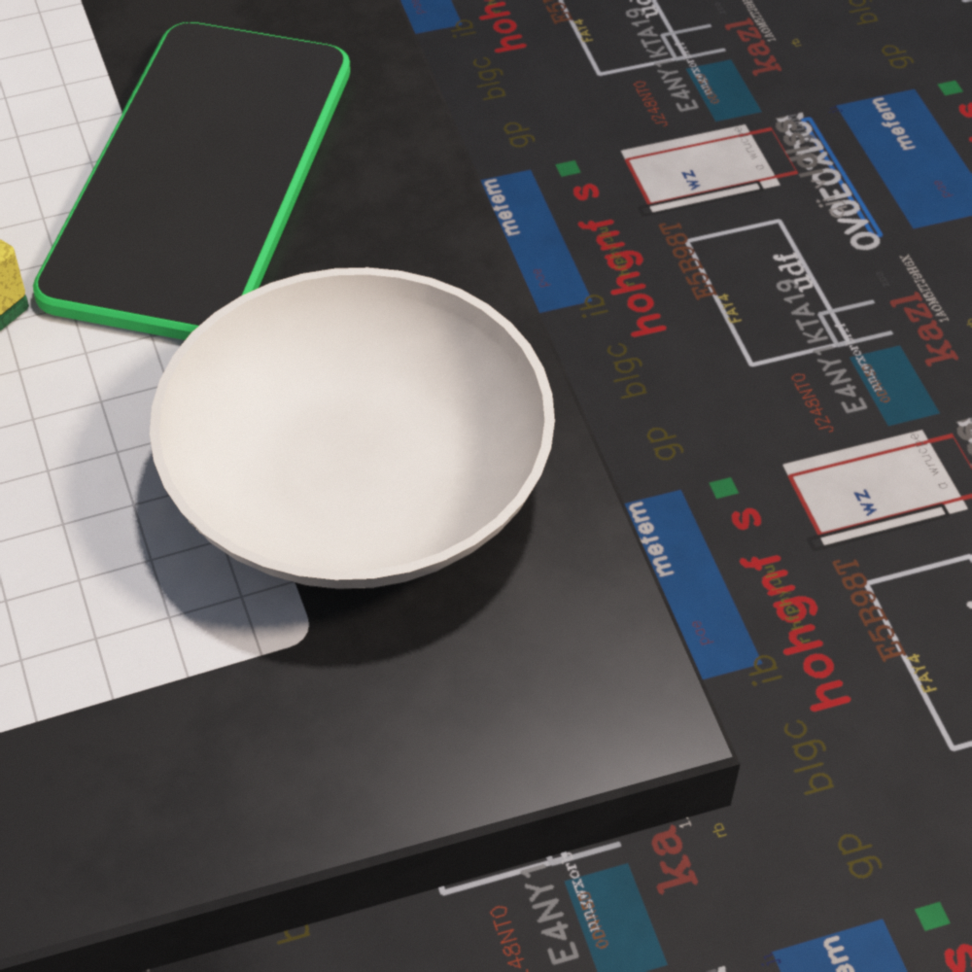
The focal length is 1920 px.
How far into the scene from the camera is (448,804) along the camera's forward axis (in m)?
0.555

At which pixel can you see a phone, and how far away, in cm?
[193, 181], 69.9 cm

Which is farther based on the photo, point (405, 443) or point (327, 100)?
point (327, 100)

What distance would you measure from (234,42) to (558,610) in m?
0.287

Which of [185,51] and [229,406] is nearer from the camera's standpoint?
[229,406]

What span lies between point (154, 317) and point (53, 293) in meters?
0.037

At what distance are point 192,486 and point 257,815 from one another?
11.1 cm

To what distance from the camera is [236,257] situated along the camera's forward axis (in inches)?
26.63

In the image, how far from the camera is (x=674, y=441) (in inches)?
62.65

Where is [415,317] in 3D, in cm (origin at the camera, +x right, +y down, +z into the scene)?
(-2.4, -5.7, 64.4)

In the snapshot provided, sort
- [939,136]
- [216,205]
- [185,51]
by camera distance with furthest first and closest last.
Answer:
[939,136] → [185,51] → [216,205]

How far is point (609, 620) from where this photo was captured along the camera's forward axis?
1.950 ft

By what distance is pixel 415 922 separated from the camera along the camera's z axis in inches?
52.28

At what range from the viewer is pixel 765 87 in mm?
1861

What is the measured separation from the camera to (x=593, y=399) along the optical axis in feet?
5.310

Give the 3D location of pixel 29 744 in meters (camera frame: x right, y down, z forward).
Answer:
(-0.135, 0.076, 0.566)

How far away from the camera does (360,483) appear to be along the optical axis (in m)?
0.621

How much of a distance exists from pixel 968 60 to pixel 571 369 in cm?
57.2
